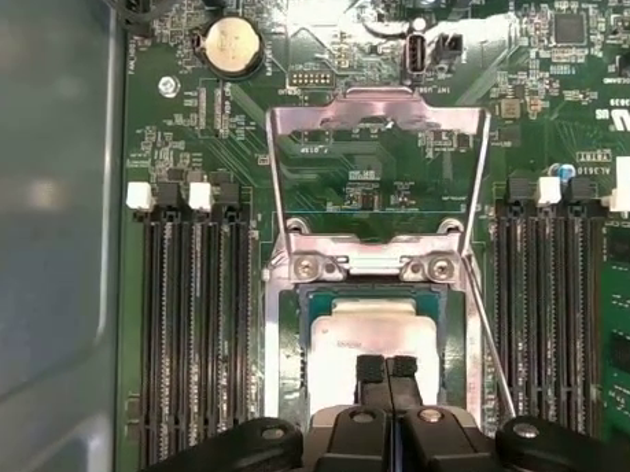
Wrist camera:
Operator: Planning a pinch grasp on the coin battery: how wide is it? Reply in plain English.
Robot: For the coin battery, the width is 0.022 m.
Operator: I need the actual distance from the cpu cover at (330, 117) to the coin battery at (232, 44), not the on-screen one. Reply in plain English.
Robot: The distance separating the cpu cover and the coin battery is roughly 0.044 m.
